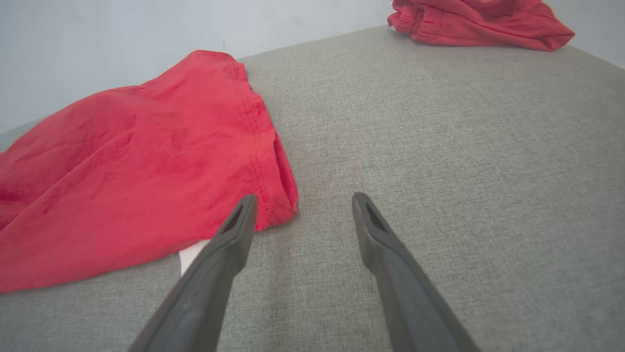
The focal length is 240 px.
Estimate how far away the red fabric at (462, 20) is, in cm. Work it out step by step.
Real size ~ 19.2 cm
Edges: (390, 16), (565, 27)
Apparent size = sqrt((565 - 390)**2 + (27 - 16)**2) = 175 px
Depth = focal length * real size / apparent size = 240 * 19.2 / 175 = 26.3 cm
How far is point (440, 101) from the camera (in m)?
0.192
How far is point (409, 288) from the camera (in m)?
0.065
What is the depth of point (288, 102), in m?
0.228
